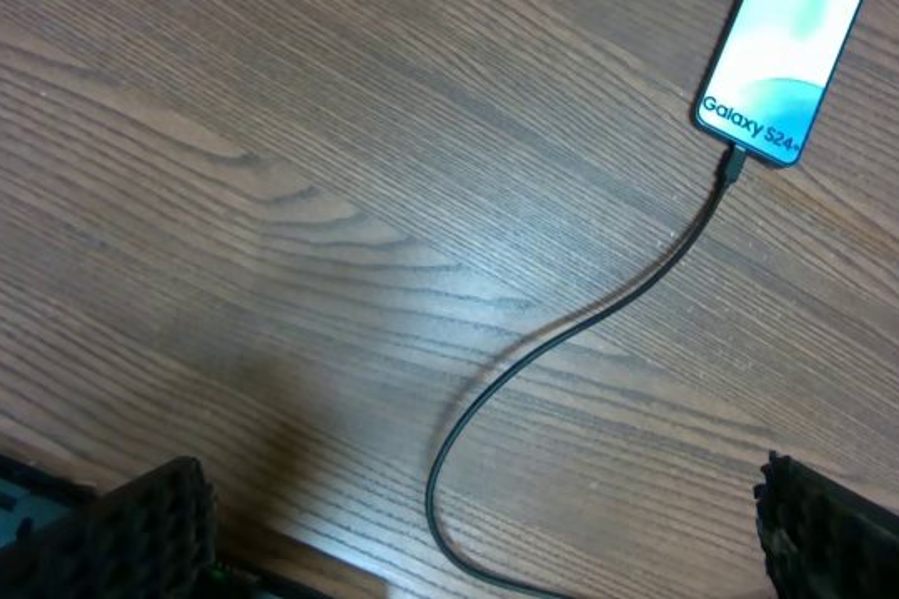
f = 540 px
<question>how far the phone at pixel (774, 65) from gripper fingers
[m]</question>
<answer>Looks like 0.357 m.</answer>
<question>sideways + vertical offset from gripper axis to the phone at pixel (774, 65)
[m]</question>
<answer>Move the gripper 0.191 m to the right and 0.056 m up.</answer>
